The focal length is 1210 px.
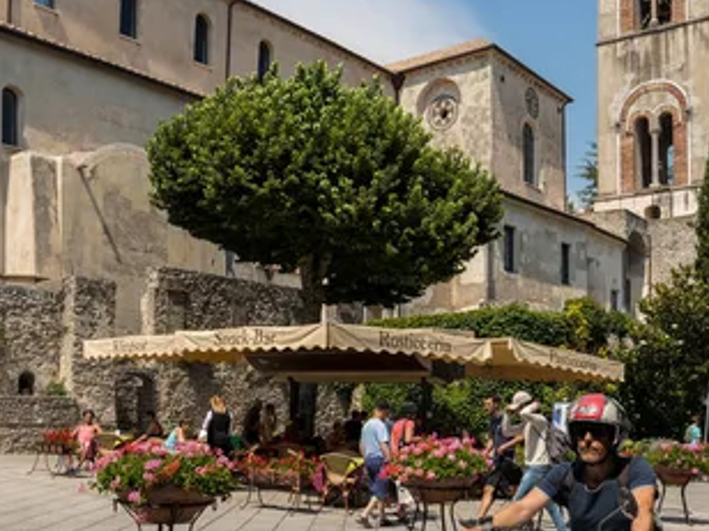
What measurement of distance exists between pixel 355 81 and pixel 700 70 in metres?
19.6

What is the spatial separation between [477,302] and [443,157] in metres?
15.6

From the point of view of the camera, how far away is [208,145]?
89.6ft

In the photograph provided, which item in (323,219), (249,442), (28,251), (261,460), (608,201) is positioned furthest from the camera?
(608,201)

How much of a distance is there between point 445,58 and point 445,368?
32133mm

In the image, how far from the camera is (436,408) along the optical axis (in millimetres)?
29396

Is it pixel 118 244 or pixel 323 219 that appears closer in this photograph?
pixel 323 219

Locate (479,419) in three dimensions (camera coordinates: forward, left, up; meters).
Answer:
(29.31, -3.01, -3.69)

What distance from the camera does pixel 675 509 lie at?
1933 centimetres

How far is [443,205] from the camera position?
92.6 ft

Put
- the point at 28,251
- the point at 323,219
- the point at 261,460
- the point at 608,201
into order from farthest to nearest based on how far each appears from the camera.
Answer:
1. the point at 608,201
2. the point at 28,251
3. the point at 323,219
4. the point at 261,460

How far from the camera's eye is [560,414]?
82.8 ft

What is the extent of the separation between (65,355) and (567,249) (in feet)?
91.3

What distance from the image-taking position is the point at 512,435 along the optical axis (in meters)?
16.2

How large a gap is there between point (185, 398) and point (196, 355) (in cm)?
1020

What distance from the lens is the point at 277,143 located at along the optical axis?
26772 mm

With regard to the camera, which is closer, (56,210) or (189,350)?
(189,350)

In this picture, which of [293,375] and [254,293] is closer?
[293,375]

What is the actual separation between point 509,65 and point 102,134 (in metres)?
20.9

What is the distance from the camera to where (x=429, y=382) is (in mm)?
20219

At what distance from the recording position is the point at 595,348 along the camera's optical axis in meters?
35.5

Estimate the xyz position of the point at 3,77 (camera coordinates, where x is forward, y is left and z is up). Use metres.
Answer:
(32.62, 9.45, 5.09)

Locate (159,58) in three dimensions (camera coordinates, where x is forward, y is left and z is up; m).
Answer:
(39.96, 6.44, 6.86)
